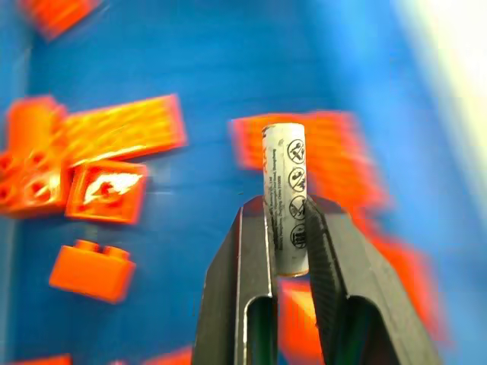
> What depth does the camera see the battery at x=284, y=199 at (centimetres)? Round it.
9 cm.
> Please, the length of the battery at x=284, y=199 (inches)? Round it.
2 in.
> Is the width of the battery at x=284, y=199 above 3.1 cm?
No.
